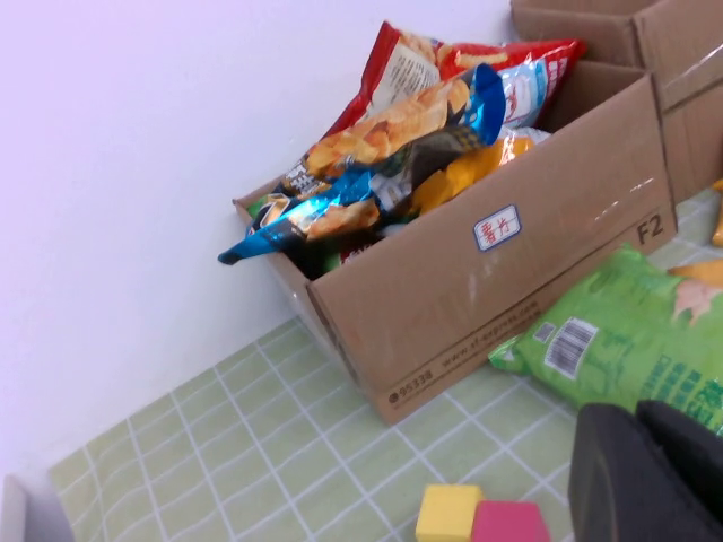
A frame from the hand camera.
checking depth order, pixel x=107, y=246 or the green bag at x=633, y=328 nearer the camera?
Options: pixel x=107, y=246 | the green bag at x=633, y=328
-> the green bag at x=633, y=328
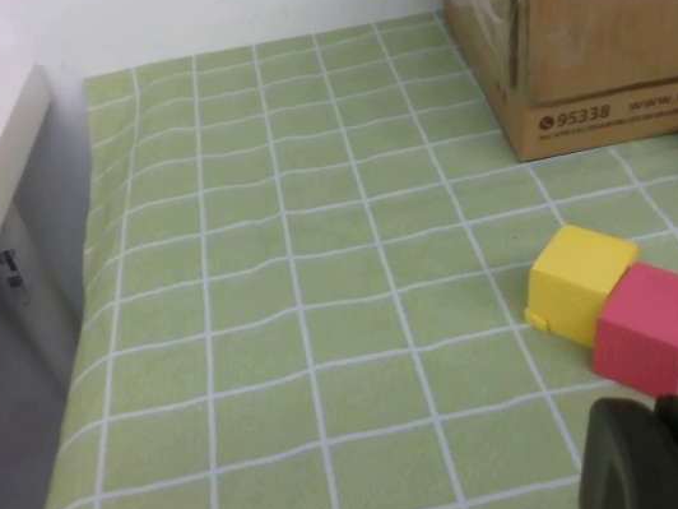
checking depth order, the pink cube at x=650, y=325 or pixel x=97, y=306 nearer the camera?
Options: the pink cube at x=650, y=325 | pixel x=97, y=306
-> the pink cube at x=650, y=325
